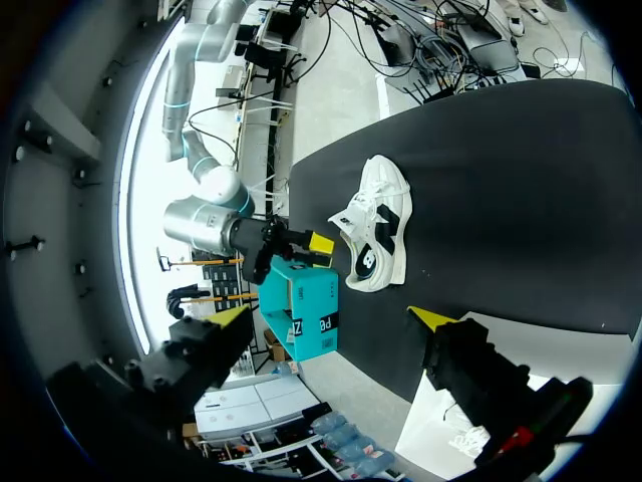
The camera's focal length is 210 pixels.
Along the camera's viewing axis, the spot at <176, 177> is 2.5 meters out.
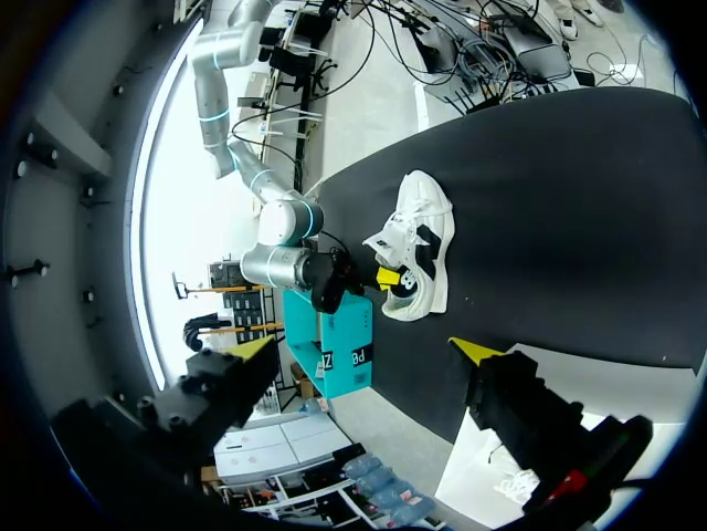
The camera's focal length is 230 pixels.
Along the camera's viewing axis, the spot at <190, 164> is 2.4 meters out.
